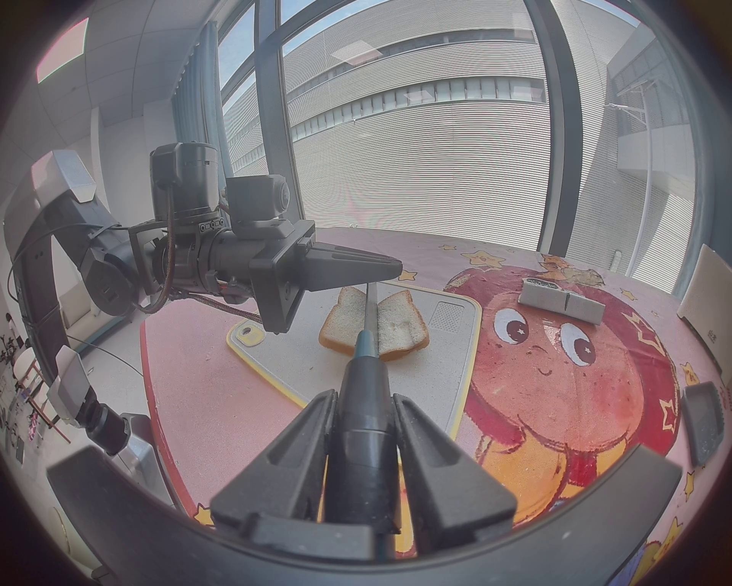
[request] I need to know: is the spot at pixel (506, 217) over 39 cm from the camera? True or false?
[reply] True.
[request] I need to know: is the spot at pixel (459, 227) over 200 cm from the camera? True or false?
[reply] False.
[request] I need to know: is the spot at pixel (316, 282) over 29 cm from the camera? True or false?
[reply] False.
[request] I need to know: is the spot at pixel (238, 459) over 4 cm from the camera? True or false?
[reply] True.
